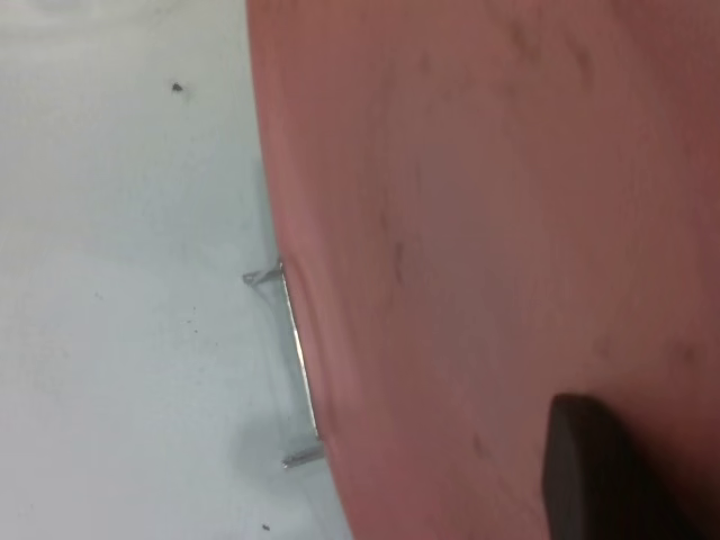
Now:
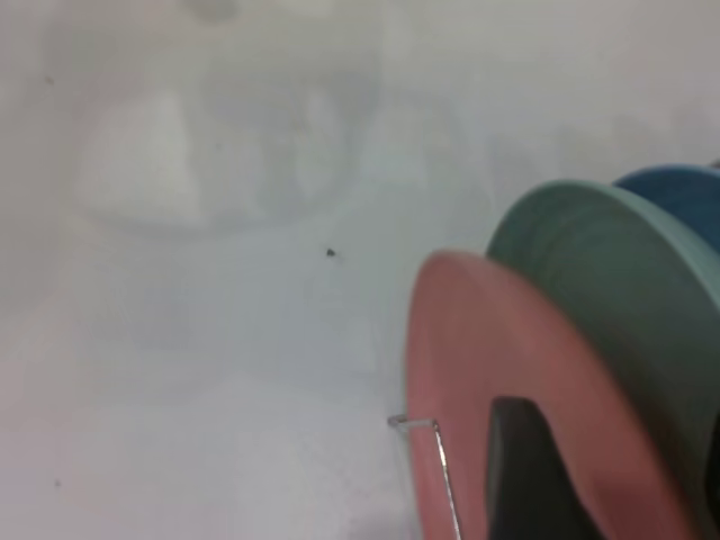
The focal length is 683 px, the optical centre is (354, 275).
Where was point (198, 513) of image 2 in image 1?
[29, 368]
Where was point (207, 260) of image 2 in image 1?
[31, 92]
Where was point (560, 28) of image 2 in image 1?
out of view
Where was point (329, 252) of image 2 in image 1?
[175, 87]
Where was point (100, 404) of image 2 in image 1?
out of view
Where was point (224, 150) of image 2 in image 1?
out of view
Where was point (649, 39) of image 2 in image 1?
out of view
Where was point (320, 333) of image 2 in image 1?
[167, 178]
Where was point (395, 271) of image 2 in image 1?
[252, 113]
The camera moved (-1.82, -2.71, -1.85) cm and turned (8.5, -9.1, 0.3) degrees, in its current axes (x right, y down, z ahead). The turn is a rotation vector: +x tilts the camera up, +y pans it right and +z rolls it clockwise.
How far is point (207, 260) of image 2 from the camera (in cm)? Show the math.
In image 1: (31, 92)
Lens distortion: small
With the camera's turn undone = (31, 92) rotated by (-8.5, 9.1, -0.3) degrees = (162, 206)
Parallax in y = 206 - 260 = -54 px
Pixels from centre = 206 - 275 = -69 px
Depth = (focal length * move down - pixels from centre * move ahead) / parallax = (683 * (-2.71) - (-69) * (-1.85)) / (-54) = (-1850.93 - 127.65) / (-54) = -1978.58 / (-54) = 36.6 cm
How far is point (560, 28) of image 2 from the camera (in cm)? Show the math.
In image 1: out of view, so can't triangulate
Depth by eye: about 44.4 cm
